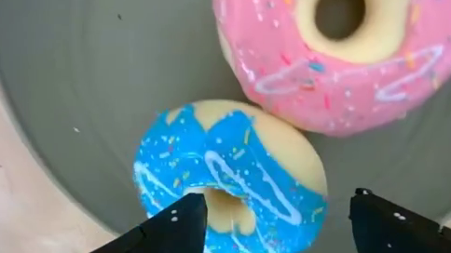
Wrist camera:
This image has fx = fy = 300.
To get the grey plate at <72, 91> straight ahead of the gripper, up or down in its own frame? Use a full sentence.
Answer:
In the end effector's frame, pointing straight at the grey plate at <72, 91> requires the gripper to move up.
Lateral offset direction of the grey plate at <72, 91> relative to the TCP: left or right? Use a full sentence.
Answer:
To grasp the grey plate at <72, 91>, the jaws have to slide left.
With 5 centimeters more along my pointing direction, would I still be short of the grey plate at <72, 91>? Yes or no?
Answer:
no
